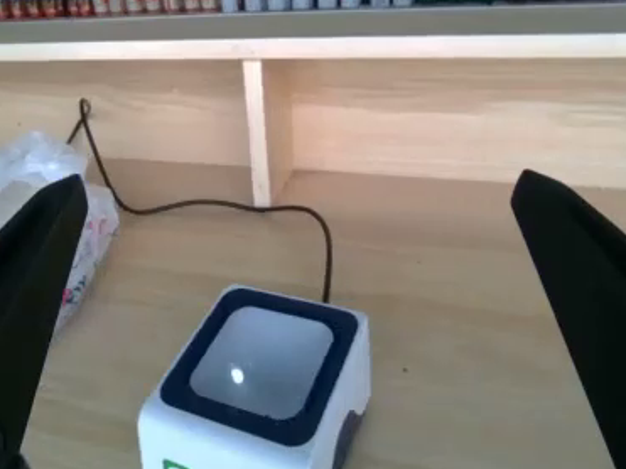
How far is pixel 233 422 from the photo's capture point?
0.27 metres

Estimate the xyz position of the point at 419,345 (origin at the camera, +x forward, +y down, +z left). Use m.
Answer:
(0.402, 0.077, -0.073)

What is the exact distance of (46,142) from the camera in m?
0.51

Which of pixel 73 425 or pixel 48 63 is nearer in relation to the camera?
pixel 73 425

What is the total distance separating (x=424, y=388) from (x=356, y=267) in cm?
13.9

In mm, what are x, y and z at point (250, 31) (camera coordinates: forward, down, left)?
(519, -192, 59)

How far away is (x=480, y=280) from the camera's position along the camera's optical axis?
46.6 cm

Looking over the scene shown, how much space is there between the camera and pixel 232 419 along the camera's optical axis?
0.897 ft

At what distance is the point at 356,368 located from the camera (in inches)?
12.36

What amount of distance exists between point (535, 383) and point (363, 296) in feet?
0.45

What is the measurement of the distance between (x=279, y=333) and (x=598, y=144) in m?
0.41

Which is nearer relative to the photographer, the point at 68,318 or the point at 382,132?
the point at 68,318

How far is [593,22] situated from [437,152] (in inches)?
7.50

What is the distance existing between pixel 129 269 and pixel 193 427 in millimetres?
250

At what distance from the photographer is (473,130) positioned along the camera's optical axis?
1.929ft

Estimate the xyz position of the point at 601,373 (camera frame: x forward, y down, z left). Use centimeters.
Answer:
(9.9, 2.3, -4.8)

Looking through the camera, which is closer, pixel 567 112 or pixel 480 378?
pixel 480 378

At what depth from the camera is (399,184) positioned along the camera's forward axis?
0.61 metres

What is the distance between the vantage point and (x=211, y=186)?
61.9 centimetres

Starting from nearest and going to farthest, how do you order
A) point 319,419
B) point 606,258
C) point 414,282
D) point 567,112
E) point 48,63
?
point 606,258, point 319,419, point 414,282, point 567,112, point 48,63

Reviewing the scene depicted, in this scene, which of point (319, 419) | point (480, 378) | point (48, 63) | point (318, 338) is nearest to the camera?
point (319, 419)

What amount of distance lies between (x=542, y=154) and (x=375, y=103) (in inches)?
6.91

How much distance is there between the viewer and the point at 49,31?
610mm
